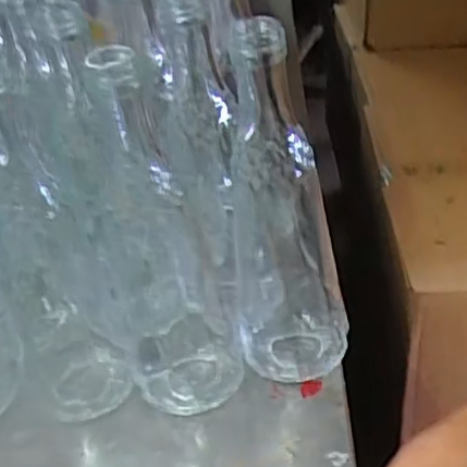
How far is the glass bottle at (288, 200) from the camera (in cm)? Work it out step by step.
Endpoints: (268, 15), (295, 382)
Real size ≈ 20.6 cm
Size in pixels = √((295 - 268)² + (382 - 15)²) = 368 px
Focal length ≈ 740 px
Distance = focal length · real size / size in pixels = 740 · 20.6 / 368 = 41.4 cm
